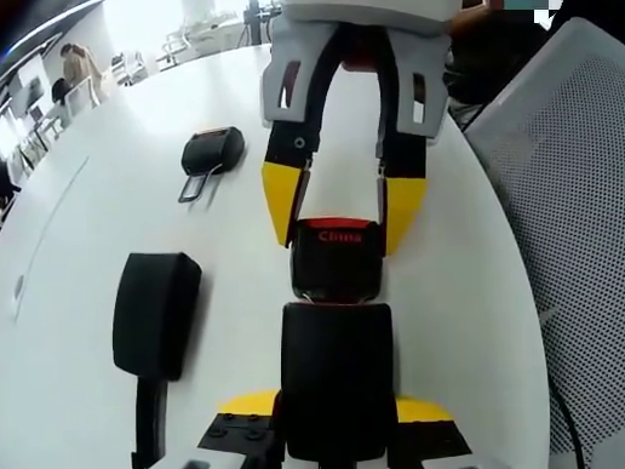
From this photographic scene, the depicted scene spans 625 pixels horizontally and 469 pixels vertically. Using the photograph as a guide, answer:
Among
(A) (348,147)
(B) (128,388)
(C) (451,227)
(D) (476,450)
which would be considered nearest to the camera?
(D) (476,450)

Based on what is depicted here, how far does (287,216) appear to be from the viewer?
0.14 m

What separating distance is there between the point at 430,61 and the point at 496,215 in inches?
5.55

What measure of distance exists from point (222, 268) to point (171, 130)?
23.3 cm

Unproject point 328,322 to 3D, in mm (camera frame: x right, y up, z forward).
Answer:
(7, -36, 100)

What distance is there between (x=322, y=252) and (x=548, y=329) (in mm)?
190

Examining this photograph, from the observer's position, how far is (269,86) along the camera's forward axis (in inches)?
4.62

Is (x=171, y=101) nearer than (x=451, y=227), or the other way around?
(x=451, y=227)

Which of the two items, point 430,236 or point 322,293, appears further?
point 430,236

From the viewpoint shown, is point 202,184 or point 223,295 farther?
point 202,184

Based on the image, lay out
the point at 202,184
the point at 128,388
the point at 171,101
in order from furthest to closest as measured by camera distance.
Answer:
the point at 171,101 > the point at 202,184 > the point at 128,388

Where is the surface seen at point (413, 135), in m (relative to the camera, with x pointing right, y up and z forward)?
(0.050, 0.052, 0.117)

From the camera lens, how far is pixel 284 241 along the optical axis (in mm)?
146

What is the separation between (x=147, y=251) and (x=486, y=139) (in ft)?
1.12

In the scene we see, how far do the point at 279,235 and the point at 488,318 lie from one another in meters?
0.14

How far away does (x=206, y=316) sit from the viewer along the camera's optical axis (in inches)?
5.41

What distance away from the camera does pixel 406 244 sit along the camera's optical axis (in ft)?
0.53

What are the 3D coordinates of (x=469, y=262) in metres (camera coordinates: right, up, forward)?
(0.107, -0.016, 0.151)

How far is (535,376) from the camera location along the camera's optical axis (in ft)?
0.33

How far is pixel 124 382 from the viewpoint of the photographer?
113 millimetres

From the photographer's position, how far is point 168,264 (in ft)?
0.42

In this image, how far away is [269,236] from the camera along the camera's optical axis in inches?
6.59

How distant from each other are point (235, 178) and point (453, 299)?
0.609 ft
